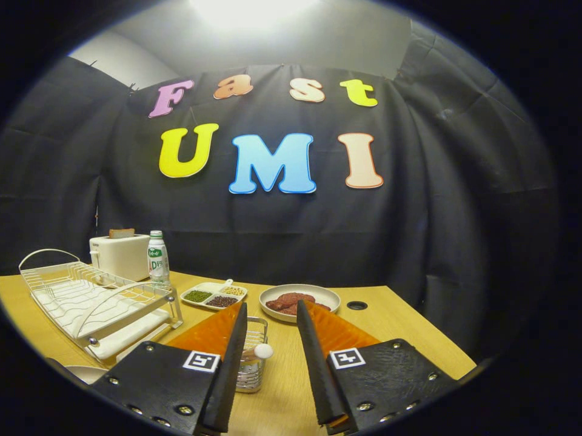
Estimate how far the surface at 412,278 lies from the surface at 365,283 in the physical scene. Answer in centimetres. 22.4 centimetres or so.
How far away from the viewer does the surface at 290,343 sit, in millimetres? About 286 millimetres.
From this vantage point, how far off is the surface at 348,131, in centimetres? Somewhere near 81.8 centimetres.
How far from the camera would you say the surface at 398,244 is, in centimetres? Looks like 75.9 centimetres.
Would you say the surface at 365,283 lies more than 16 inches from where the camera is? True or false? True.
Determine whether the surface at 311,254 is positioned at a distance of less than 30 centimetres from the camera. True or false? False.
